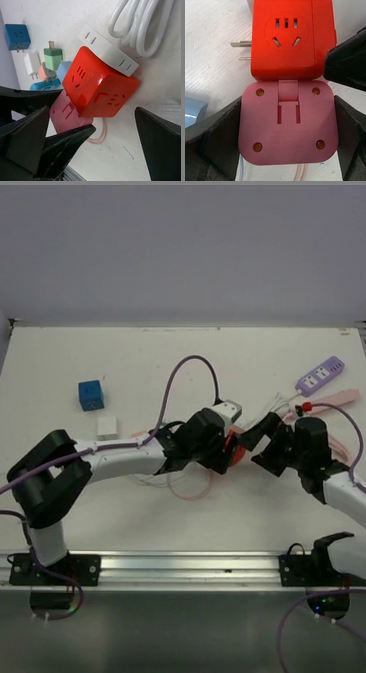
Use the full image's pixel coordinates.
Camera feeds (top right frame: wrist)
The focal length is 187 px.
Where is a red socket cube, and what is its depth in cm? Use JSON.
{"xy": [286, 37], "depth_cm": 12.6}
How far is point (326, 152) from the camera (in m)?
0.12
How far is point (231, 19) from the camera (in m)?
0.18
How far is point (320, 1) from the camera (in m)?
0.14
